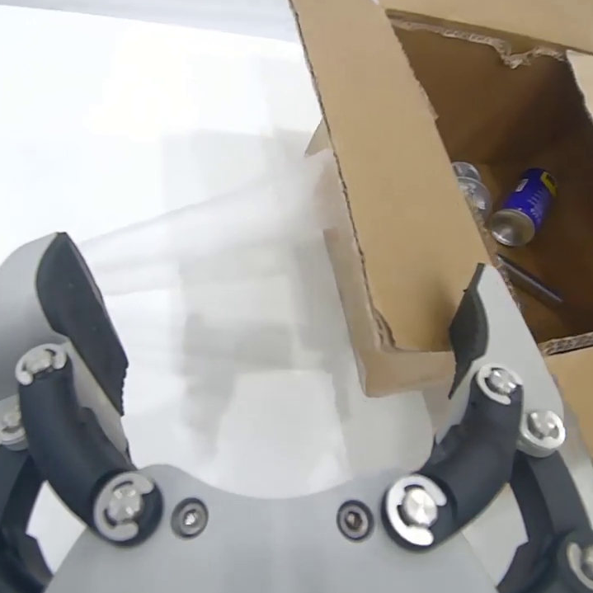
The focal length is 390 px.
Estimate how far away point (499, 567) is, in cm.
27.4
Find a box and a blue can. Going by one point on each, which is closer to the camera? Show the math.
Box: at (486, 53), depth ≈ 30.8 cm
Blue can: at (526, 207), depth ≈ 37.9 cm
Comparison: 30.8 < 37.9
Closer to the camera: box
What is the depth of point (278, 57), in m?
0.46
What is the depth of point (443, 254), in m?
0.15
